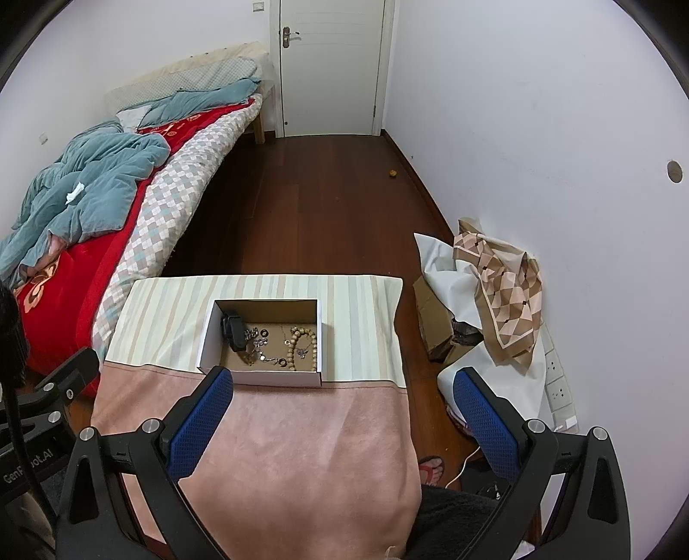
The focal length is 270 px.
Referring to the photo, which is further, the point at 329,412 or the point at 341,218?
the point at 341,218

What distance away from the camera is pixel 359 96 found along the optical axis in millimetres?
1785

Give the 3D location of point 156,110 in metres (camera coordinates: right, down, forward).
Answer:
(-1.414, -1.396, 1.280)

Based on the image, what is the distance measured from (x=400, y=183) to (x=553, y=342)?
1.35 metres

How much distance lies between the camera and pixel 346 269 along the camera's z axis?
1.13m

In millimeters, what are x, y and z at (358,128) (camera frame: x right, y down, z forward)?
(150, -1473, 2045)

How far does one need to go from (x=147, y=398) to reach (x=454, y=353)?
2.574 ft

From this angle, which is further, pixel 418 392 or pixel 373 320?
pixel 418 392

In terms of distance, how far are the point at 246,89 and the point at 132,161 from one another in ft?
4.00

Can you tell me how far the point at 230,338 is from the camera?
16.04 inches

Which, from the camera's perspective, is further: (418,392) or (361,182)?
(361,182)

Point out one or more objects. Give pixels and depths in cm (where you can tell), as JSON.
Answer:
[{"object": "black watch", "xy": [232, 328], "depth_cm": 38.6}, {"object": "wall socket strip", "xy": [557, 379], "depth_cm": 54.7}, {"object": "white cardboard box", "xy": [262, 379], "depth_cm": 36.3}, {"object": "wooden bead bracelet", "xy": [302, 348]}]

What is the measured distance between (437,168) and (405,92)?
75.6 centimetres

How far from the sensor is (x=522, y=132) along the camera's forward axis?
23.00 inches

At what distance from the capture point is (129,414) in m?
0.32

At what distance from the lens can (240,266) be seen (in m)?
1.12

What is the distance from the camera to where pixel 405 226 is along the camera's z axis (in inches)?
52.29

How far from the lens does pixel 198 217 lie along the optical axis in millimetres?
1322
